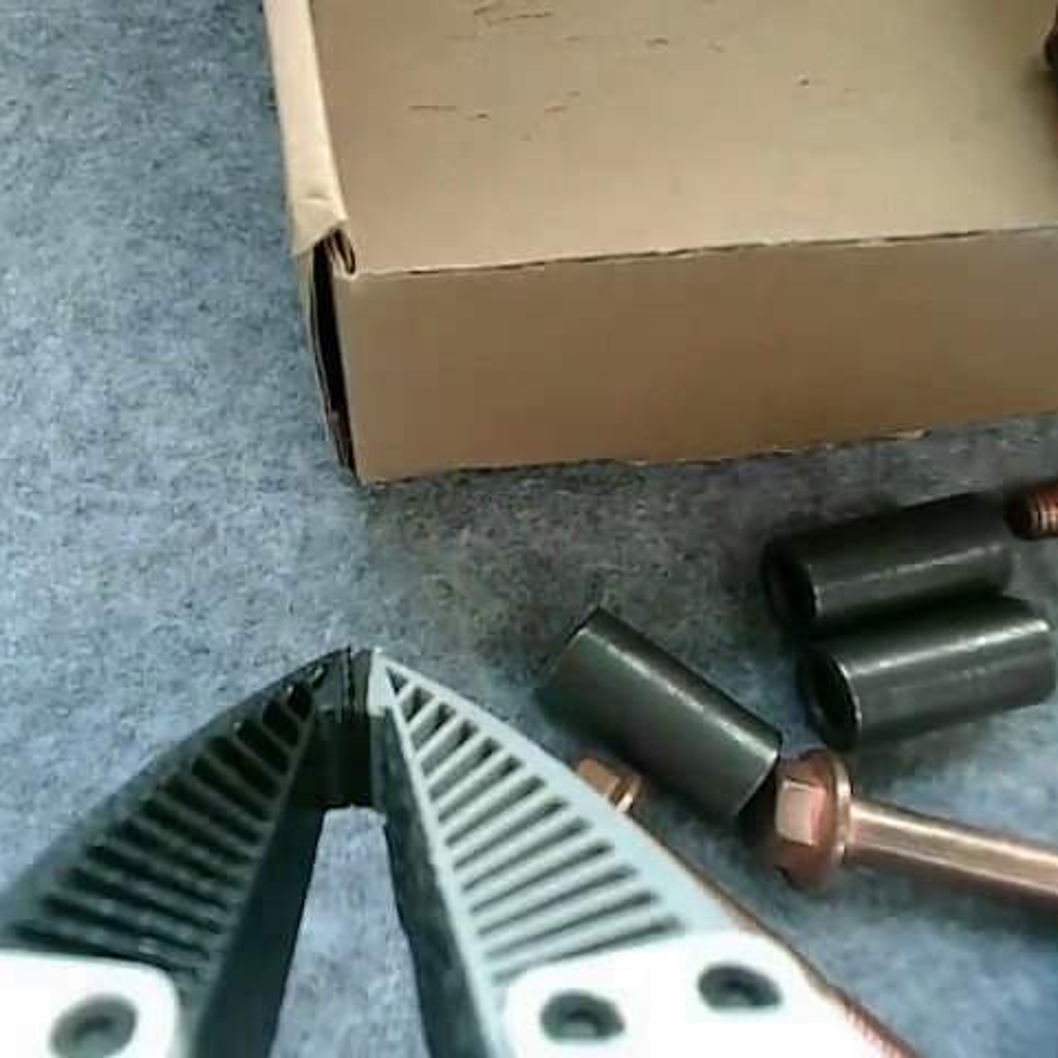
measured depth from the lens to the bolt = 6 inches
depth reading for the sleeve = 6 inches
